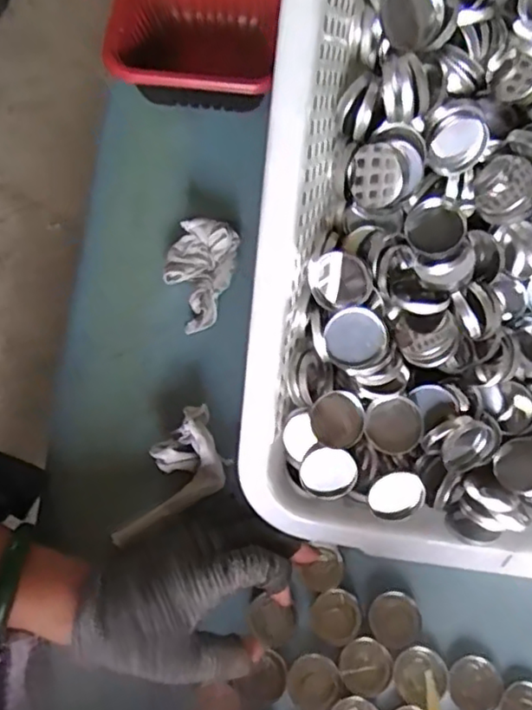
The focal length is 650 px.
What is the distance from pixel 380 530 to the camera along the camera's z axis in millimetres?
406

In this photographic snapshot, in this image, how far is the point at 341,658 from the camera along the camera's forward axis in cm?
42.0

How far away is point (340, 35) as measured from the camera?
350 millimetres

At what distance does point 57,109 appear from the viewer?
1.485m

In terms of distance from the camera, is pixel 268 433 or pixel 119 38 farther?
pixel 119 38

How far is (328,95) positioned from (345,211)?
73mm

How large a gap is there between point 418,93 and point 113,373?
295 mm

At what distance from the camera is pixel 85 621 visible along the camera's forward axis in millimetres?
375

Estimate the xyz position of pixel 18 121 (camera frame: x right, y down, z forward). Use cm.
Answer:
(-55.9, -52.2, 149.7)

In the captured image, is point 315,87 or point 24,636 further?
point 24,636

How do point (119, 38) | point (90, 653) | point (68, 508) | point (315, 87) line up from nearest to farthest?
point (315, 87), point (90, 653), point (68, 508), point (119, 38)

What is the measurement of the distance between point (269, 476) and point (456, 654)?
175mm

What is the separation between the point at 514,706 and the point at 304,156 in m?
0.357

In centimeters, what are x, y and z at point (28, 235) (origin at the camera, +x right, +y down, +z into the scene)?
(-47.2, -23.4, 130.8)

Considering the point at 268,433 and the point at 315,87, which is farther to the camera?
the point at 268,433

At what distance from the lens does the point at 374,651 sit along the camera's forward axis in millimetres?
419

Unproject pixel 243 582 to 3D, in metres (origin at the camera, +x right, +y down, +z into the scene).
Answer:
(-0.013, 0.134, 0.379)

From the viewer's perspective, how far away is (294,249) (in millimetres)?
347

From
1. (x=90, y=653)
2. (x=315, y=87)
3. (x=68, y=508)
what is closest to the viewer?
(x=315, y=87)

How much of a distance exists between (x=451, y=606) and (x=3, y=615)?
0.936ft

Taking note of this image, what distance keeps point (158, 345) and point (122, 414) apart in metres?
0.062

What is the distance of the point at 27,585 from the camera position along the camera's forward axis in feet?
1.277

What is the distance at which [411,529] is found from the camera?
40.5 cm
